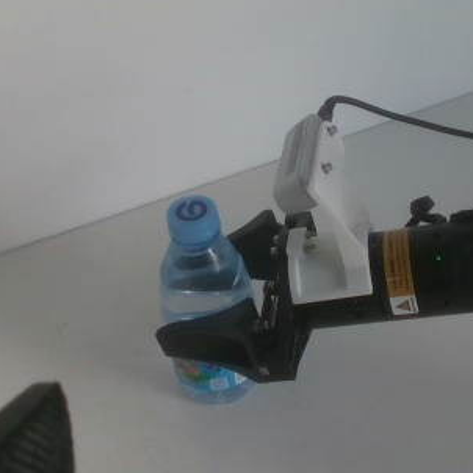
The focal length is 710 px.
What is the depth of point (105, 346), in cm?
56.7
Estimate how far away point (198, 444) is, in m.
0.493
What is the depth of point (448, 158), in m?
0.721
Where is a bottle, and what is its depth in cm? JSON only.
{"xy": [204, 274], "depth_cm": 44.1}
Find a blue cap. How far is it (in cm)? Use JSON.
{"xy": [194, 218], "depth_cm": 43.2}
